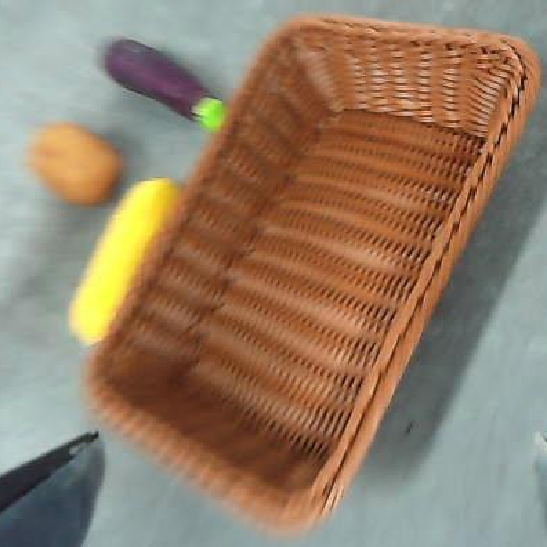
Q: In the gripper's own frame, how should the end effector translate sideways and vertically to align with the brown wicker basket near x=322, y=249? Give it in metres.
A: left: 0.006 and down: 0.028
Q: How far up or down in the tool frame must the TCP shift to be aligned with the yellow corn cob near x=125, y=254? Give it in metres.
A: down: 0.037
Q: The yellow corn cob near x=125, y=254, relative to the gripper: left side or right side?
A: left
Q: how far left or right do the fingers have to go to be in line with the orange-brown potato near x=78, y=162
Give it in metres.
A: left: 0.194
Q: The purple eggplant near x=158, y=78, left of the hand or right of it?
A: left
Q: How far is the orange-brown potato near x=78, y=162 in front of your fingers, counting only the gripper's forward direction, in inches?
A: 14.9
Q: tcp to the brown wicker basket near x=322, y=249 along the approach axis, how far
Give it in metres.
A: 0.291
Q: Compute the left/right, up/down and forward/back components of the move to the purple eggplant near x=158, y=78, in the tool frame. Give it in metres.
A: left: 0.136, up: 0.079 and forward: 0.413
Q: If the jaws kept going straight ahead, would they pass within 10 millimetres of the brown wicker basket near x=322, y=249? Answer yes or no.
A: No
